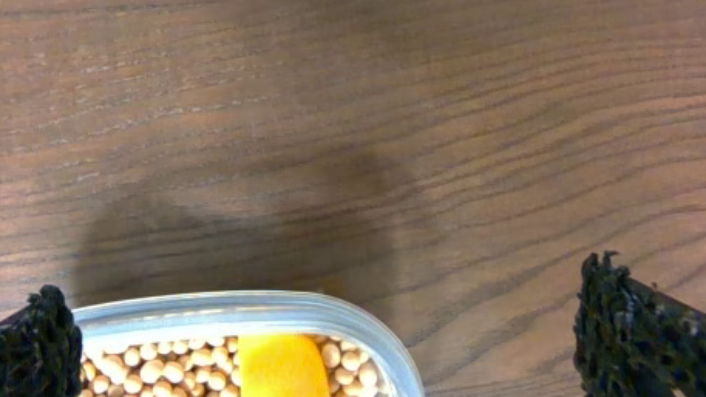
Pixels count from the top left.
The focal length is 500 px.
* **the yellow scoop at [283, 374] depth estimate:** 170mm
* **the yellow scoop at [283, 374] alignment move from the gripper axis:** 10mm to the left, then 70mm down
